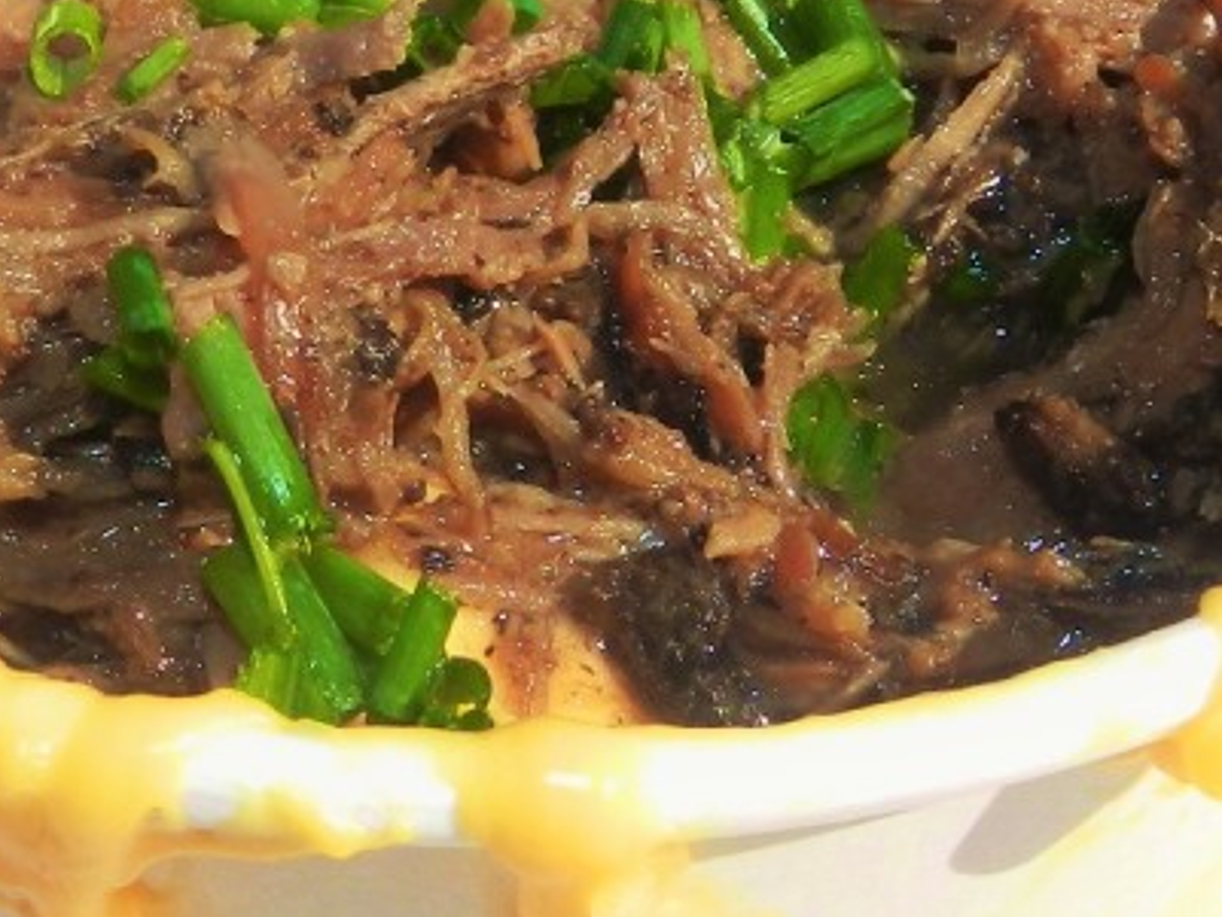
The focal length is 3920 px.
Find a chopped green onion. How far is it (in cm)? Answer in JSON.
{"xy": [251, 431], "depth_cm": 18.9}
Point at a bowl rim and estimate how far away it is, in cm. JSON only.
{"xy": [674, 766], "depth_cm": 16.9}
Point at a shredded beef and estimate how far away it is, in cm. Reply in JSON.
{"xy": [580, 230], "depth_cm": 20.4}
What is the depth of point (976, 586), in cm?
19.6
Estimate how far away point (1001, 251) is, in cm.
21.9
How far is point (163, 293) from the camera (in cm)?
19.4
